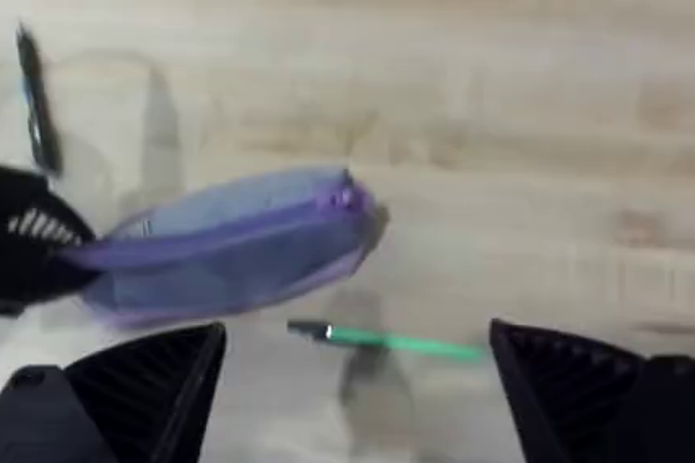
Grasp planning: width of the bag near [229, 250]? 0.090 m
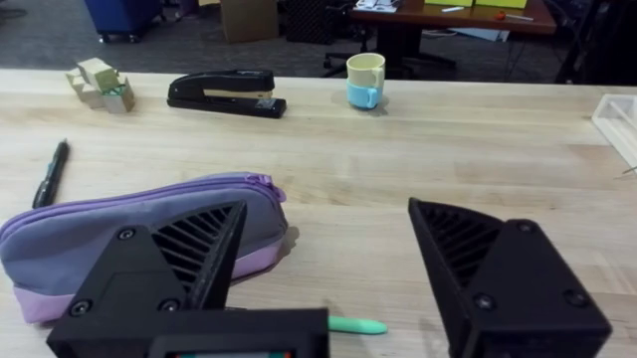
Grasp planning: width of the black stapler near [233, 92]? 0.061 m
